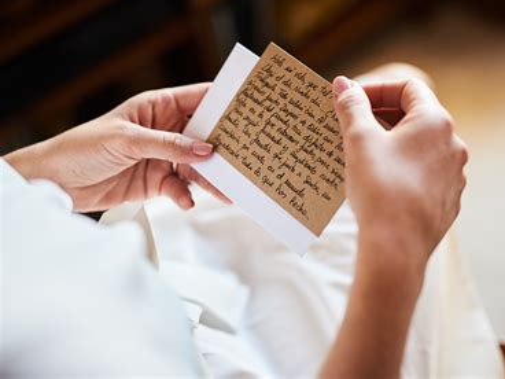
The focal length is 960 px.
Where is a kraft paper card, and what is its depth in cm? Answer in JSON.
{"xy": [275, 142], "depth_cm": 61.5}
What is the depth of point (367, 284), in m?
0.51
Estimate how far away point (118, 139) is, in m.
0.64
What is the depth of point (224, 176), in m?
0.63
